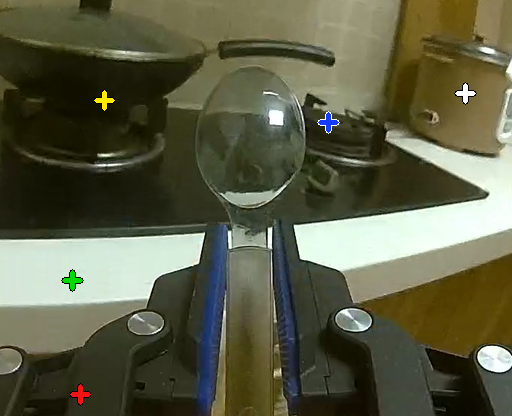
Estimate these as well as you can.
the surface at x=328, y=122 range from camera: 76.0 centimetres
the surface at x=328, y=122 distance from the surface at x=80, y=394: 73.1 centimetres
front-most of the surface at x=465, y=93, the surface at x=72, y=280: the surface at x=72, y=280
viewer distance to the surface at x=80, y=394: 6.7 centimetres
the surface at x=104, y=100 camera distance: 49.9 centimetres
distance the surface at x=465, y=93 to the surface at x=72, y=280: 86.2 centimetres
